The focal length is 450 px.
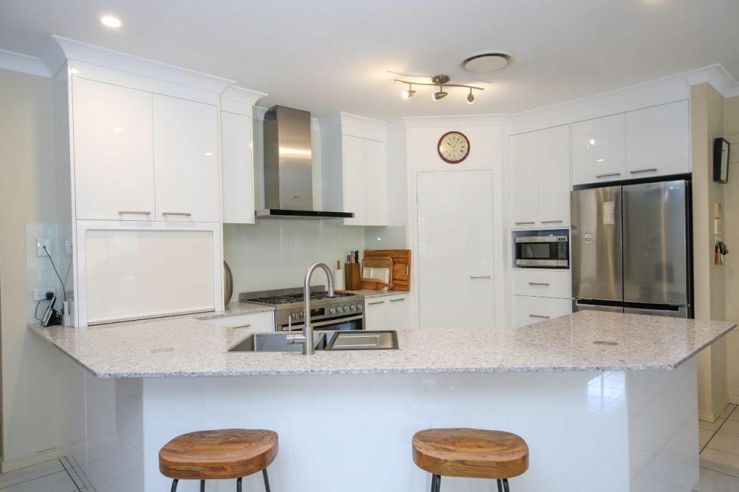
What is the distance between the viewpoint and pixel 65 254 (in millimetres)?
2801

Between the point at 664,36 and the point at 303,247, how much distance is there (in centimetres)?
311

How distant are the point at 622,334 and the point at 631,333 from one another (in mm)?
68

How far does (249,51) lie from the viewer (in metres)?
2.71

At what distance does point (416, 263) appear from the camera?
4226 mm

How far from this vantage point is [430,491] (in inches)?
62.5

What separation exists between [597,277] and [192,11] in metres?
3.36

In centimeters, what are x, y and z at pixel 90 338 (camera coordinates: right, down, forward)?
(-141, 47, 228)

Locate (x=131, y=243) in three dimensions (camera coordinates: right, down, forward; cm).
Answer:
(-148, -1, 280)

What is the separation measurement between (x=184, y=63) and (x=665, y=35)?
290cm

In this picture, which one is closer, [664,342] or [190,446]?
[190,446]

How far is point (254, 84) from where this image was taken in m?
3.28

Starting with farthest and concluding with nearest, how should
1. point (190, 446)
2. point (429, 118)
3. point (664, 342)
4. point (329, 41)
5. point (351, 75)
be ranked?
point (429, 118), point (351, 75), point (329, 41), point (664, 342), point (190, 446)

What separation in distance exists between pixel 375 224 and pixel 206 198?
68.3 inches

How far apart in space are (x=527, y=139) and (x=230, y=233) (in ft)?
9.17

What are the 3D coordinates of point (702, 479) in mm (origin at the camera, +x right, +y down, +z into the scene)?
(1856, 1307, 2501)

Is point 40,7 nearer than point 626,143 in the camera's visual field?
Yes

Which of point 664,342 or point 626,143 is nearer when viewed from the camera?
point 664,342

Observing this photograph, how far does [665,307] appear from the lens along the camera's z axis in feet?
10.7

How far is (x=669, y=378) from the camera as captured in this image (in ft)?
6.64

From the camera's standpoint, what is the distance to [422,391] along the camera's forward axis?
5.76 feet

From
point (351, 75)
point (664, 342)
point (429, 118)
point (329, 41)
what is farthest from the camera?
point (429, 118)

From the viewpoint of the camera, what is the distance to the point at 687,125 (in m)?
3.27
